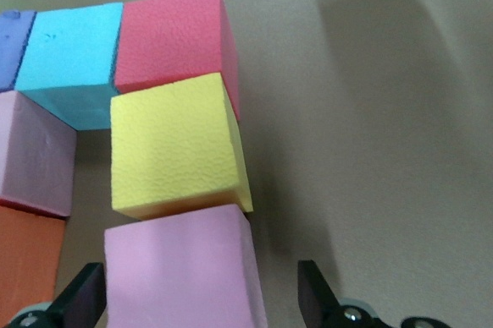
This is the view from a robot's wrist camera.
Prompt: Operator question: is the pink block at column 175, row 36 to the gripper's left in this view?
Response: yes

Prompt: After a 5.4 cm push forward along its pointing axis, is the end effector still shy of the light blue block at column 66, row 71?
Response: no

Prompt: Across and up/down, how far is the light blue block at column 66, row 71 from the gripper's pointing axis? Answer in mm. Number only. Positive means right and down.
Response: [-79, -101]

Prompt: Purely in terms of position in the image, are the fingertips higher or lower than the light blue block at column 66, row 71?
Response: lower

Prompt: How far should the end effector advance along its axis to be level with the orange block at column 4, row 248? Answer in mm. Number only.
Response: 7

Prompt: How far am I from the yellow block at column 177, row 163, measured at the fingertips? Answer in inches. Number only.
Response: 2.2

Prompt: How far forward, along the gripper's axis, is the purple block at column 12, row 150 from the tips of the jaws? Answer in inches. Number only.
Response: 0.9

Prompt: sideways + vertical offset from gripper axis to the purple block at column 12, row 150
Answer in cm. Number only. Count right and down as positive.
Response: [-10.5, -5.6]

